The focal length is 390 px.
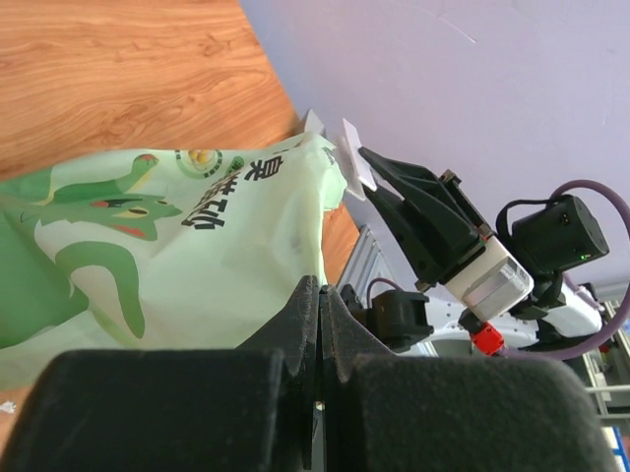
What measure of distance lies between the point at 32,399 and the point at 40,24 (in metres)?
0.45

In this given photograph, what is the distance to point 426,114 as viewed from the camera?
71.3cm

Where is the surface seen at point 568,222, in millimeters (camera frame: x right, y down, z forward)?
(216, -15, 332)

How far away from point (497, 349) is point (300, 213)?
195 mm

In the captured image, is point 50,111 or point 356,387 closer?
point 356,387

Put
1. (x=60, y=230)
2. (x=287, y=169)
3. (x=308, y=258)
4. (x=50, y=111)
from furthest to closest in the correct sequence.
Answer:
(x=50, y=111) → (x=60, y=230) → (x=287, y=169) → (x=308, y=258)

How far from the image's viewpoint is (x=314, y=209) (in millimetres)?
185

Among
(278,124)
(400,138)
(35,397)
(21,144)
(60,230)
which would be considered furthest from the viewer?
(400,138)

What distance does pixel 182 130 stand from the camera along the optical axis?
0.47 metres

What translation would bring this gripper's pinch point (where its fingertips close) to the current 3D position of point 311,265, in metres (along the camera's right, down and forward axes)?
(-0.003, -0.007, 0.017)

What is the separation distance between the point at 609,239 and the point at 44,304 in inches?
34.37

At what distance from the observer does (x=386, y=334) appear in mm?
553

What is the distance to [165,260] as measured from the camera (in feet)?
0.66

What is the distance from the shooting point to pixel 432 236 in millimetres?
333

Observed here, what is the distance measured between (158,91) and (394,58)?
42.3cm

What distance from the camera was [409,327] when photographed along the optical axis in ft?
1.78

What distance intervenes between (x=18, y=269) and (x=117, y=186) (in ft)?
0.28

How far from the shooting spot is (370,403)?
3.2 cm

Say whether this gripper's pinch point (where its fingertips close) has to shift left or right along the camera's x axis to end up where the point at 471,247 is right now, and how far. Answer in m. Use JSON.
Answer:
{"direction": "right", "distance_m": 0.122}

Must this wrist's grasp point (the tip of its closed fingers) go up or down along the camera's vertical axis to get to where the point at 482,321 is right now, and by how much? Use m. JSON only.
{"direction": "down", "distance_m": 0.041}

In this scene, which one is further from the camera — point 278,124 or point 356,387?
point 278,124

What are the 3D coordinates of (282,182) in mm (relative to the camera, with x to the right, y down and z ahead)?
(-21, -31, 207)

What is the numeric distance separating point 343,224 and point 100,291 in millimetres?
589

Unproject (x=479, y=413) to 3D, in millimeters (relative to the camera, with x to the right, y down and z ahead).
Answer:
(13, 14, 31)

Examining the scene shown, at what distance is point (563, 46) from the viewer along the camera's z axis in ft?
1.97

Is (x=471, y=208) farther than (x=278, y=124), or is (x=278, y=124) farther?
(x=278, y=124)

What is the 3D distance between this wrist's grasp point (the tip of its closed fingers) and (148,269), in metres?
0.10
